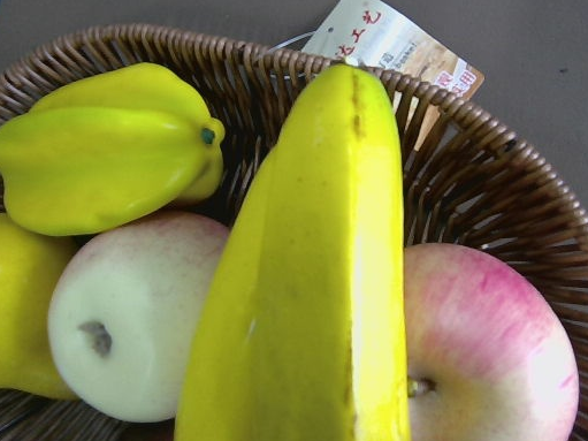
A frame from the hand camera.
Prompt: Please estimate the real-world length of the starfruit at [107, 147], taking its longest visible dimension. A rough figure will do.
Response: around 9 cm

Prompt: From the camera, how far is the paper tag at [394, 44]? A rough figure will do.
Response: Looks like 23 cm.

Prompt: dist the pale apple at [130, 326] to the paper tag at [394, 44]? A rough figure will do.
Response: Estimated: 15 cm.

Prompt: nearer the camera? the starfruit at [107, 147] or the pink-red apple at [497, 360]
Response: It's the pink-red apple.

